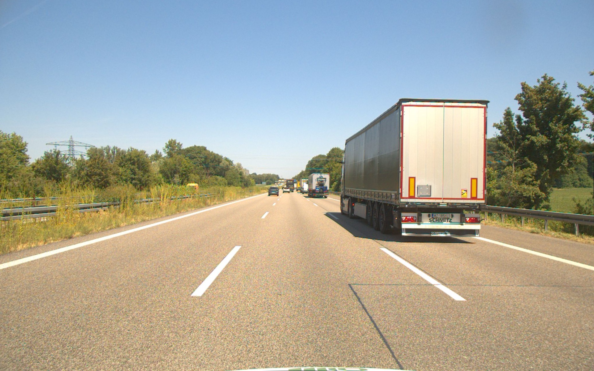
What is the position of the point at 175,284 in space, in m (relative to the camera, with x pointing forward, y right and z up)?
(8.02, -2.03, -1.56)

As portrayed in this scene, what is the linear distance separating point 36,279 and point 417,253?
8.37 metres

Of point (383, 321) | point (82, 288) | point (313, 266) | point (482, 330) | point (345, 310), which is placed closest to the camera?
point (482, 330)

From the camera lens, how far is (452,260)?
11.1 m

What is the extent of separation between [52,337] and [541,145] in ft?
107

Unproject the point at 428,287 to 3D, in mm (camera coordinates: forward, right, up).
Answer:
(8011, 2025, -1602)

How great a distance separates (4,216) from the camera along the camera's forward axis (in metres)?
13.7

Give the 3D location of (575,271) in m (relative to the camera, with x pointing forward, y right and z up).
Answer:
(9.85, 5.40, -1.67)

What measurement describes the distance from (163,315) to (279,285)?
2.32 meters

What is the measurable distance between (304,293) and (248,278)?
4.97ft

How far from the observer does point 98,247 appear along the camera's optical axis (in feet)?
41.2

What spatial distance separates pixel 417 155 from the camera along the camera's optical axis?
13639 millimetres

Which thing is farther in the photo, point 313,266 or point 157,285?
point 313,266

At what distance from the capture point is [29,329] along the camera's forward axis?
5438 millimetres

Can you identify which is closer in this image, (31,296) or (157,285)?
(31,296)

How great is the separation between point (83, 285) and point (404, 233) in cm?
1028

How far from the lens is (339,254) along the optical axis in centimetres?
1193

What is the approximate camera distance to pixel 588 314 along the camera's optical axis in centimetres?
635

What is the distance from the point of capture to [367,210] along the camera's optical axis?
67.8ft

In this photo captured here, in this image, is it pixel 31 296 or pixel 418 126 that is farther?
pixel 418 126

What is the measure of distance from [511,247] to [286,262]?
702 cm

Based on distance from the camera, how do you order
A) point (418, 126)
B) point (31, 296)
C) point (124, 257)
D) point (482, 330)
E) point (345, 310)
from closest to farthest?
point (482, 330) → point (345, 310) → point (31, 296) → point (124, 257) → point (418, 126)

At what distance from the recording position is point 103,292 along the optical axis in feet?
24.2
